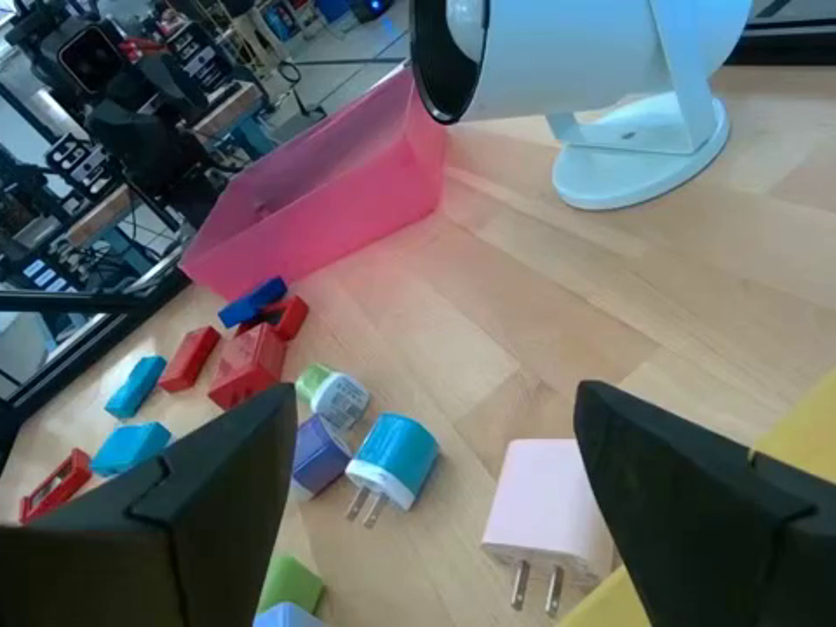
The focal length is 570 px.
What horizontal-and-vertical displacement aligns the gripper with the pink plug block? Roughly is fine.
2 inches to the right, 3 inches down
What horizontal-and-vertical displacement aligns the gripper with the blue charger at pixel 389,467? Roughly is fine.
0 inches to the left, 4 inches down
Suppose you drive the end effector forward by 8 inches. Would you still come up short of the blue charger at pixel 389,467? True or false?
false
Would the hand remain short of the pink plug block following a 1.2 inches forward move along its axis? True or false?
true
